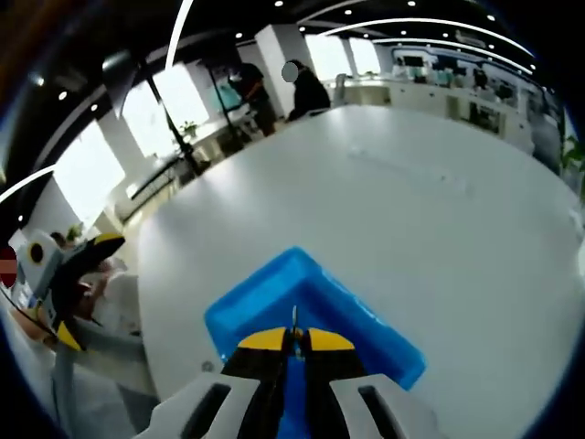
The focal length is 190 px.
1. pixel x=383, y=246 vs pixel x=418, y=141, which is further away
Pixel x=418, y=141
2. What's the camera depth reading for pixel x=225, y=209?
0.401 metres
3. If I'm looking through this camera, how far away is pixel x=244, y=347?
0.075 metres
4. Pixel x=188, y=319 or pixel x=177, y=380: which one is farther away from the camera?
Pixel x=188, y=319
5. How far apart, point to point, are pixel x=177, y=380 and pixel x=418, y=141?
0.707 metres
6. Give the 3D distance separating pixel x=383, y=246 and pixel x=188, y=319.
0.287 metres
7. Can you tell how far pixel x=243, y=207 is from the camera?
0.386 metres
